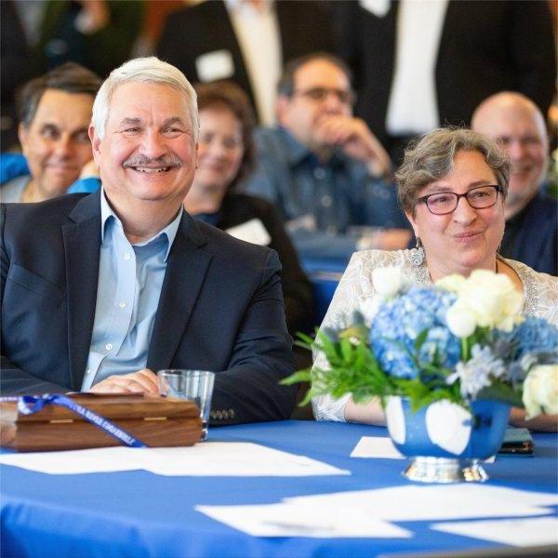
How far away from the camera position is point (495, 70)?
45.3ft

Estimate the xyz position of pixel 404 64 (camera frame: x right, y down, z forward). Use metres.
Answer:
(0.77, -1.31, 14.18)

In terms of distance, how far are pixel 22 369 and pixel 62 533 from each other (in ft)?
7.36

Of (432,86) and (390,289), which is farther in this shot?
(432,86)

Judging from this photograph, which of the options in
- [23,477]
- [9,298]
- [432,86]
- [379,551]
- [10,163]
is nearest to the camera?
[379,551]

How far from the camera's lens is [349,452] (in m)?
4.60

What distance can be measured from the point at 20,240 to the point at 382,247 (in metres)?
5.15

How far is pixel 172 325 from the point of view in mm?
5826

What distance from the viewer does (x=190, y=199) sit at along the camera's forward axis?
402 inches

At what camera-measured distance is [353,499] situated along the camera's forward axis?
3686mm

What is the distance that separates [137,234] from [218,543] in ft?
9.86

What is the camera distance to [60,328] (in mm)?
5712

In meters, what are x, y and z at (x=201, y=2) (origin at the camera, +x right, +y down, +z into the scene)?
(-0.49, -1.74, 14.58)

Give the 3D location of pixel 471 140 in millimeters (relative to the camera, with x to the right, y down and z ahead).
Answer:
(527, -377, 6327)

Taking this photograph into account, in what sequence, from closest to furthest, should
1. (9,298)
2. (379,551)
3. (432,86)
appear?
(379,551) → (9,298) → (432,86)

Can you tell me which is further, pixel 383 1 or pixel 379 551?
pixel 383 1

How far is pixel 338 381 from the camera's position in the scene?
13.2 ft

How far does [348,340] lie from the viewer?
4.03 meters

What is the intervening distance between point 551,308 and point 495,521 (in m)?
2.74

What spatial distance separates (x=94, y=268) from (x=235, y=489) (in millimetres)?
2137

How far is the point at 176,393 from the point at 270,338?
118 cm

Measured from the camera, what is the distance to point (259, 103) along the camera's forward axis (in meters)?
15.0

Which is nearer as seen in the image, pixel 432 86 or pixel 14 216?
pixel 14 216
